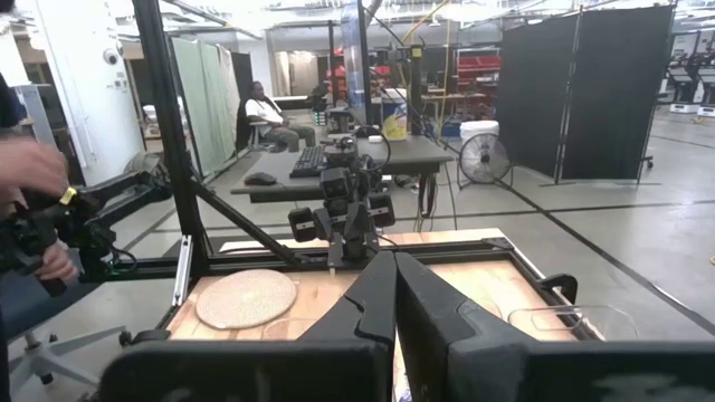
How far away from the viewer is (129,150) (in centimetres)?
389.6

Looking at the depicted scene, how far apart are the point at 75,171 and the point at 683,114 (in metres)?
7.80

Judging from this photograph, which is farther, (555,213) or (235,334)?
(555,213)

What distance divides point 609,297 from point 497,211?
4.249 feet

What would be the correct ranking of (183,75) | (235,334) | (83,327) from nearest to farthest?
(235,334) → (83,327) → (183,75)

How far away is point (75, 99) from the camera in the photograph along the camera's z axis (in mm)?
3420

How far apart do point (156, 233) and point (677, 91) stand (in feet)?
22.23

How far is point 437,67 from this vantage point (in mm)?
4418

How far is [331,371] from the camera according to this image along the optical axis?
0.116 feet

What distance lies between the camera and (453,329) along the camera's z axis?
0.202 feet

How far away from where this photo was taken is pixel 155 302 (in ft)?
7.20

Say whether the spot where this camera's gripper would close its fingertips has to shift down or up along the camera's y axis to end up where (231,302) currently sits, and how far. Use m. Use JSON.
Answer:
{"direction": "down", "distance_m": 0.181}

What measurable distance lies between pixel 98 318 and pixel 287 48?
3.85 metres

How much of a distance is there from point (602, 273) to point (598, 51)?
232.7cm

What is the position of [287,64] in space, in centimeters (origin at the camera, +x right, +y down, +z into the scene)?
(-92.0, -180.8, 469.9)

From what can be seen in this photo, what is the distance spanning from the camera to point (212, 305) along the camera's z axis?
0.72 meters

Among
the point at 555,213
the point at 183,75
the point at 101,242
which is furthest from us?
the point at 183,75

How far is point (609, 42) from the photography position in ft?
11.01

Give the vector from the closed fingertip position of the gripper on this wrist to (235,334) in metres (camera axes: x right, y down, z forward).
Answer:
(-0.230, 0.216, 0.534)

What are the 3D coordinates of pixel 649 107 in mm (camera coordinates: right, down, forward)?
(2756, -903, 3390)

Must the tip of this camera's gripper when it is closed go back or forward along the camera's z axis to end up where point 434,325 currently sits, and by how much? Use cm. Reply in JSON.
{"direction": "back", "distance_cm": 4.4}

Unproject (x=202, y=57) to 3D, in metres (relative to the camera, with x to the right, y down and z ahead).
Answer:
(-1.873, -1.753, 4.331)

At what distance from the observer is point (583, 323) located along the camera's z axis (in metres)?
0.60

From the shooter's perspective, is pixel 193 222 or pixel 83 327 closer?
pixel 193 222

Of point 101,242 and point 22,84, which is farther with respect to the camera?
point 22,84

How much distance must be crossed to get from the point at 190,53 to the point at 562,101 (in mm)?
4076

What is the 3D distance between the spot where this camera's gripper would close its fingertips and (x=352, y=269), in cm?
73.5
